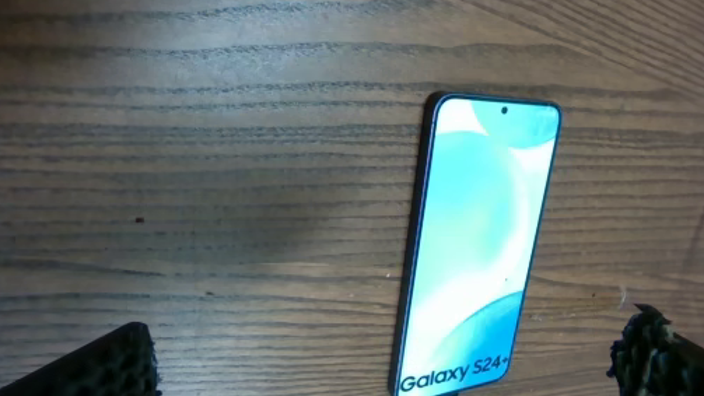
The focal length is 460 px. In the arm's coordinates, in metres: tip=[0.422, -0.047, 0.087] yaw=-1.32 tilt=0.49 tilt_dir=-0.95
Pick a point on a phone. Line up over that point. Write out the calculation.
Phone: at (490, 135)
Spot straight below the gripper: (262, 210)
Error right in the picture ≈ 0.102 m
Error up in the picture ≈ 0.026 m
Picture right, in the arm's axes = (cos(yaw), sin(yaw)) = (cos(-1.32), sin(-1.32)) = (0.248, -0.969)
Picture up, in the arm's axes = (-sin(yaw), cos(yaw)) = (0.969, 0.248)
Move = error right × picture right + error up × picture up = 0.102 × (0.248, -0.969) + 0.026 × (0.969, 0.248) = (0.050, -0.092) m
Target = tip + move = (0.422, -0.047) + (0.050, -0.092) = (0.472, -0.139) m
Distance to move = √(0.050² + (-0.092)²) = 0.105 m
Lined up before the move (within 0.02 m)? 0.105 ≥ 0.02, so no
